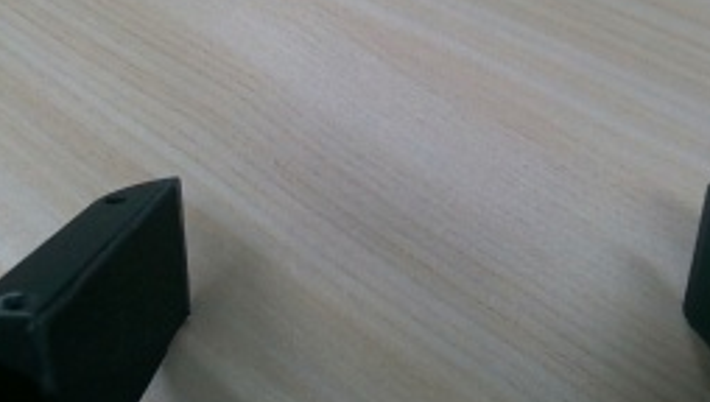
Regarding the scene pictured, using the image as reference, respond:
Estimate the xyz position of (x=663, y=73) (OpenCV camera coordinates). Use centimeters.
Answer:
(6.4, -2.6, 12.1)

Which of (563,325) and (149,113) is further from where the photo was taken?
(149,113)

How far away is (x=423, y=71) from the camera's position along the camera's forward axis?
0.12 meters

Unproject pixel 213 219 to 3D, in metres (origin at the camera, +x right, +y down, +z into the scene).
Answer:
(-0.025, 0.003, 0.110)

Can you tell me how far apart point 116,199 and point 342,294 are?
0.137ft

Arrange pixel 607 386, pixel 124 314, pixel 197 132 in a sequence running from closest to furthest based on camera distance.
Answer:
1. pixel 124 314
2. pixel 607 386
3. pixel 197 132

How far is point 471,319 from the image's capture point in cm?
10.1

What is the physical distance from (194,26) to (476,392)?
92mm

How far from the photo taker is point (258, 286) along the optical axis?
10.4 cm

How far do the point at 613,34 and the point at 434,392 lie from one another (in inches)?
3.29

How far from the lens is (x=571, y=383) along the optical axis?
96 mm

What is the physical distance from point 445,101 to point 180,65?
5.5cm

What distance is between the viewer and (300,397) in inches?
3.80

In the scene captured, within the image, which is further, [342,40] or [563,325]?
[342,40]

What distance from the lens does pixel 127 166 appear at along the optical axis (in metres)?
0.12

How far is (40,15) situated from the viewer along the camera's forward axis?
13.2 centimetres

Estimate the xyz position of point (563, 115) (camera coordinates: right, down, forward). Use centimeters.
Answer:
(4.1, -1.7, 11.7)

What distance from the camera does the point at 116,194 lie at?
78 millimetres

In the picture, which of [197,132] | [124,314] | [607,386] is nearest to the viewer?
[124,314]

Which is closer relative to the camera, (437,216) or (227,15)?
(437,216)

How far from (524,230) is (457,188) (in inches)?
0.55

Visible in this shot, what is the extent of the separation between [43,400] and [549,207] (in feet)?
0.28

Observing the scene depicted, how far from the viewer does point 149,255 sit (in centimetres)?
7.2
